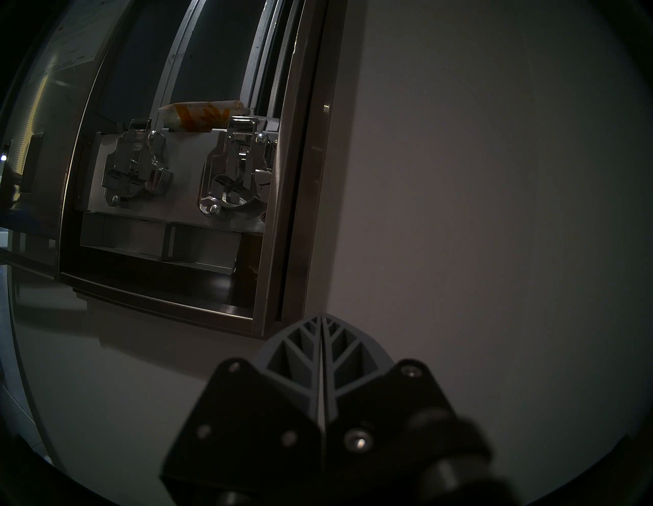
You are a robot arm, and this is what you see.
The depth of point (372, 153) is 0.263 metres.
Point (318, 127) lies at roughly 0.255 metres from the camera.
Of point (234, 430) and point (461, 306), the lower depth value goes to point (234, 430).
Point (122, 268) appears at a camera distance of 0.243 metres.
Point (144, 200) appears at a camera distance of 0.248 metres.
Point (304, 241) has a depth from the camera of 0.256 metres.
